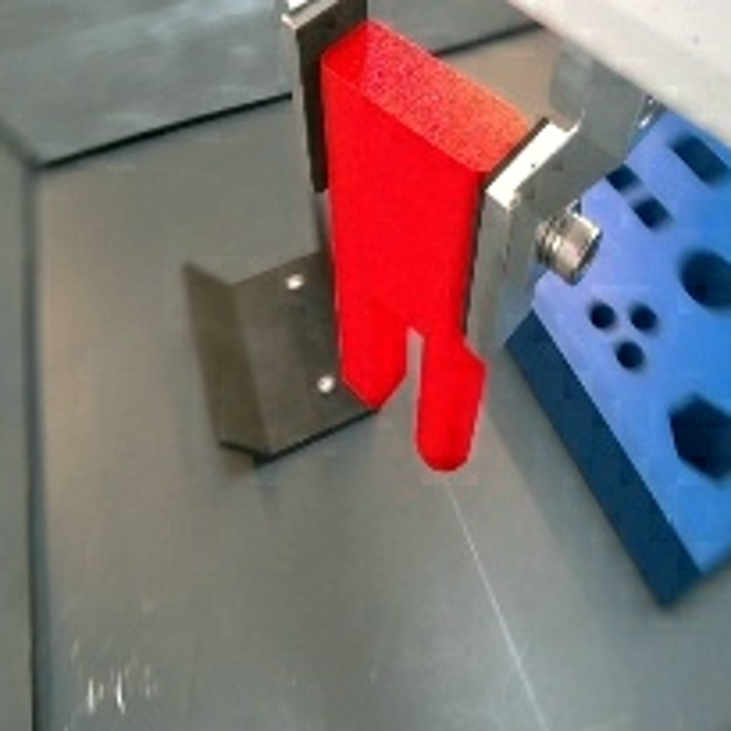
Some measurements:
measured depth of the dark olive-brown notched holder located at (276, 351) ... 0.402 meters
the spot at pixel (101, 226) z-depth ... 0.475 meters
3D dist the spot at pixel (369, 650) to the dark olive-brown notched holder located at (276, 351) ... 0.167 meters
the spot at pixel (490, 611) distance to camera ... 0.324 meters
depth at the spot at pixel (511, 472) ... 0.362 meters
the spot at pixel (369, 650) observed depth ... 0.317 meters
farther one between the spot at pixel (622, 94) and the spot at pixel (297, 511) ... The spot at pixel (297, 511)
